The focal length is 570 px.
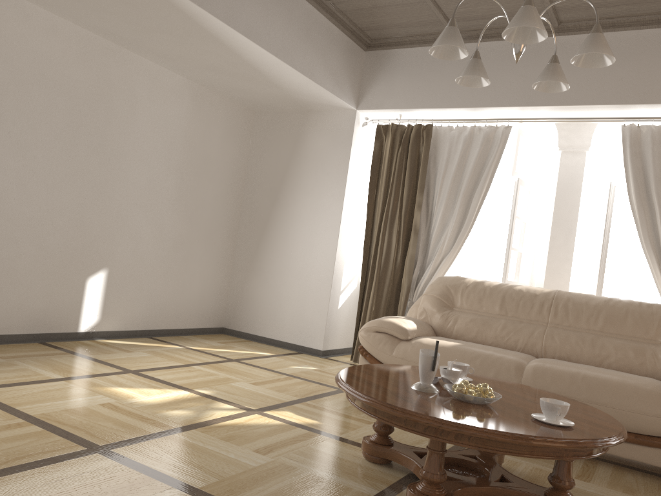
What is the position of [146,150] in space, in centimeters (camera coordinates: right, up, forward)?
(-153, 82, 478)

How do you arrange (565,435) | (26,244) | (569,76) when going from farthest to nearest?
(569,76), (26,244), (565,435)

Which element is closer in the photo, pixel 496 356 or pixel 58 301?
pixel 496 356

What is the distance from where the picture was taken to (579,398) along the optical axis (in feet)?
9.89

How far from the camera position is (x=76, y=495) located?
6.02 ft

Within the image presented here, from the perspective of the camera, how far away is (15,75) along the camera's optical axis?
379cm

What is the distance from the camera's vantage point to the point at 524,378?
10.4ft

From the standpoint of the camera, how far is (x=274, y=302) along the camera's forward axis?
556cm

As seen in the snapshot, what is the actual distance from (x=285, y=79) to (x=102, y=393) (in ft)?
9.33

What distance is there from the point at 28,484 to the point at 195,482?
1.79 ft

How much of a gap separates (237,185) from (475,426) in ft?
14.3

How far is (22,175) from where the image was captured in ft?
12.8

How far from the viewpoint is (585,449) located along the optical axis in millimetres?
1974

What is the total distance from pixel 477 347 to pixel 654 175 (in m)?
1.96

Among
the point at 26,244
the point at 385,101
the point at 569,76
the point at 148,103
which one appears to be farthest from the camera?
the point at 385,101

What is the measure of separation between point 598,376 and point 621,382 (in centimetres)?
11

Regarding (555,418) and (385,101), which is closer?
(555,418)

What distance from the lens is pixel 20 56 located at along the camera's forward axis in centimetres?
381

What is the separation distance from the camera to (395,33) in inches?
194

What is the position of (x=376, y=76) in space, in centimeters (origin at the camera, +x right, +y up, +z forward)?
(42, 157, 523)

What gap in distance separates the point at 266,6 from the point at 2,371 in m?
2.90

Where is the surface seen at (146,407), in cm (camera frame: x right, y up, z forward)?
(-94, -81, 291)

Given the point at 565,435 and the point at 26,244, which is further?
the point at 26,244
